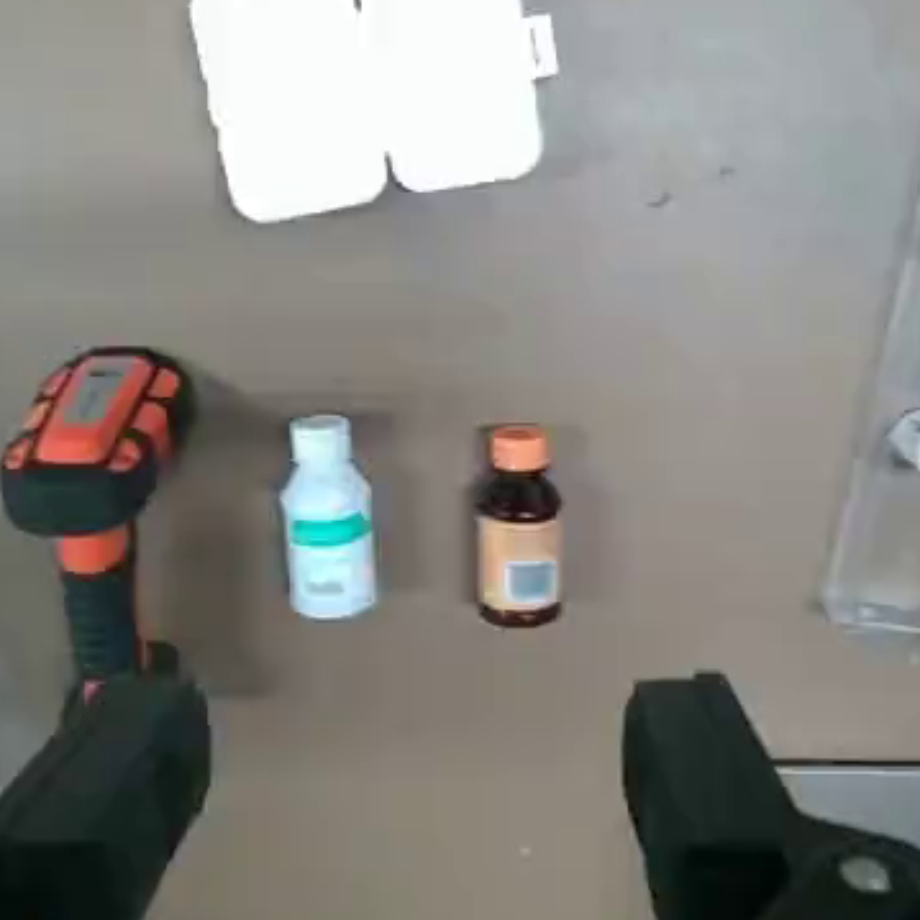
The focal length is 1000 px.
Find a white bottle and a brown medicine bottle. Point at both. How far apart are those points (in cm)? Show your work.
White bottle: pixel (324, 498), depth ≈ 49.7 cm
Brown medicine bottle: pixel (516, 503), depth ≈ 50.0 cm
Difference in the image plane ≈ 9.6 cm
Depth difference = 50.0 − 49.7 = 0.3 cm
Distance = √(difference in the image plane² + depth difference²) = √(9.6² + 0.3²) = 9.6 cm
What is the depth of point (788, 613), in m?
0.550
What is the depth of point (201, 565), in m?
0.548
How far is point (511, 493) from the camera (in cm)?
50.2
